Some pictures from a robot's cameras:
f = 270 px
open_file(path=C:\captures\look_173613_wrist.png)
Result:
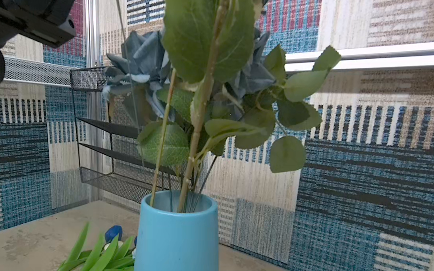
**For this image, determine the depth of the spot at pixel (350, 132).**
21.5 inches

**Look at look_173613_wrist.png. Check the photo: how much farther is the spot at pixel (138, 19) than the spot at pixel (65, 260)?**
11.8 inches

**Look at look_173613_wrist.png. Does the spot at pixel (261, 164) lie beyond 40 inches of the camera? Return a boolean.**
false

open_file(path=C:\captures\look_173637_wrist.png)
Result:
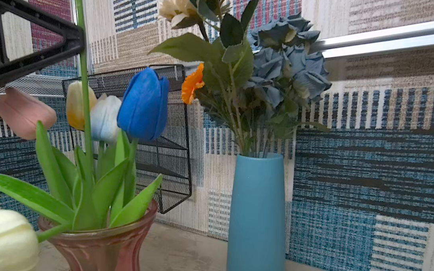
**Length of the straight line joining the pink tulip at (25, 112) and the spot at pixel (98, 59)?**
27.1 inches

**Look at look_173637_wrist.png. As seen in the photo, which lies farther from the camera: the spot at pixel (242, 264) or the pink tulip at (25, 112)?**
the spot at pixel (242, 264)

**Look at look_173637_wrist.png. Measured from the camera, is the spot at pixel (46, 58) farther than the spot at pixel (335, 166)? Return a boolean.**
false

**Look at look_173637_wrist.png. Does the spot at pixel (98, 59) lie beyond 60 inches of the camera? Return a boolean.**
false

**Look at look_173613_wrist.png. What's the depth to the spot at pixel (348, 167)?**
21.6 inches

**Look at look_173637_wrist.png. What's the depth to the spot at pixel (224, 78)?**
15.6 inches

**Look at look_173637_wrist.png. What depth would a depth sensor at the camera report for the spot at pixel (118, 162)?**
7.6 inches

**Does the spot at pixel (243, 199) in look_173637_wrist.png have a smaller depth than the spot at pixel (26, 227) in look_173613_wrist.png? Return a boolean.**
true

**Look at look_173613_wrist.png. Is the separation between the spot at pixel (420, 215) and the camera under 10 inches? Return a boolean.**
false

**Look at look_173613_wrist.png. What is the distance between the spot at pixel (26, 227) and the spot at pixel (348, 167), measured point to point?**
29.0 inches

